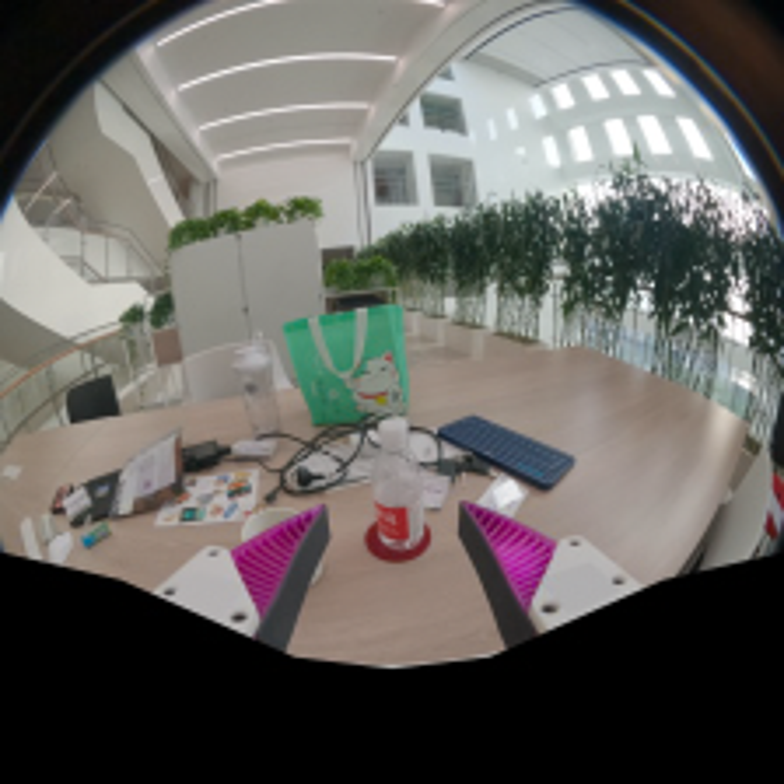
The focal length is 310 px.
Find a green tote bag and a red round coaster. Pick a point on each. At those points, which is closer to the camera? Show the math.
Green tote bag: pixel (348, 365), depth ≈ 65.0 cm
Red round coaster: pixel (372, 537), depth ≈ 38.1 cm
Depths: 38.1 < 65.0
Closer to the camera: red round coaster
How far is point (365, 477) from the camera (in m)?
0.510
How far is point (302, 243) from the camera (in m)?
2.542
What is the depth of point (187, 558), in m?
0.315
